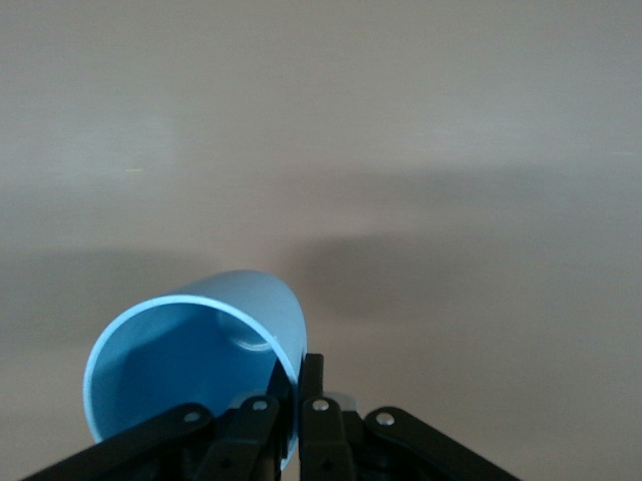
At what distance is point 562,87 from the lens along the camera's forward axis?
336 millimetres

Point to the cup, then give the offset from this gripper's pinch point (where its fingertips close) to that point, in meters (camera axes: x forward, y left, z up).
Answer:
(196, 366), offset (0.037, 0.056, -0.001)

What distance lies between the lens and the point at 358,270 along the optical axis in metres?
0.344

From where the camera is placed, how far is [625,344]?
396 mm

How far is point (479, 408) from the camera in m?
0.389

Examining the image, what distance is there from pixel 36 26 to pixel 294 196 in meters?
0.221

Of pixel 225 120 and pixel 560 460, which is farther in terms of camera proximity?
pixel 560 460

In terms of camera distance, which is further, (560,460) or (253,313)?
(560,460)

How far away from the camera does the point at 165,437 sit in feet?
0.331

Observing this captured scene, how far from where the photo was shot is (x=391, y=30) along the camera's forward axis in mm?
309

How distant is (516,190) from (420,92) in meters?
0.124

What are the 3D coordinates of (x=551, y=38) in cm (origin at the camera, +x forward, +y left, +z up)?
(32.6, -19.2, 17.5)

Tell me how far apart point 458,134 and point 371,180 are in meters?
0.085

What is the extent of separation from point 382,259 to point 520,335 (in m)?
0.163

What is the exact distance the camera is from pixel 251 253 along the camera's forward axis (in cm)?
32.9

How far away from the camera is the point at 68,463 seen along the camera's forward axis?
91 mm

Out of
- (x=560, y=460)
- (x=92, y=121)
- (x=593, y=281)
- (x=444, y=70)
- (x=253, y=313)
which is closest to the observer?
(x=253, y=313)

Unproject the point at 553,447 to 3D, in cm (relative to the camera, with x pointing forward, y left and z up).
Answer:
(41.0, -24.4, -21.6)
